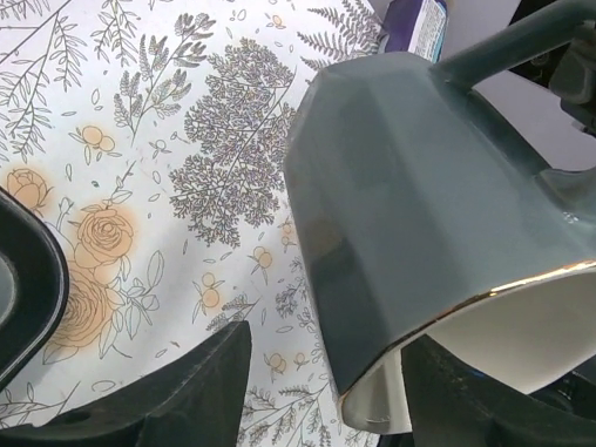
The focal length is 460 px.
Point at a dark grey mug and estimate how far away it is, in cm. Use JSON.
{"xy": [440, 230], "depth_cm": 9.5}
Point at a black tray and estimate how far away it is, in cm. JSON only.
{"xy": [15, 279], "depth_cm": 20.3}
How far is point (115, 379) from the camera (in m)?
0.229
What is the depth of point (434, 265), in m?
0.091
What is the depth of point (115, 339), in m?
0.232
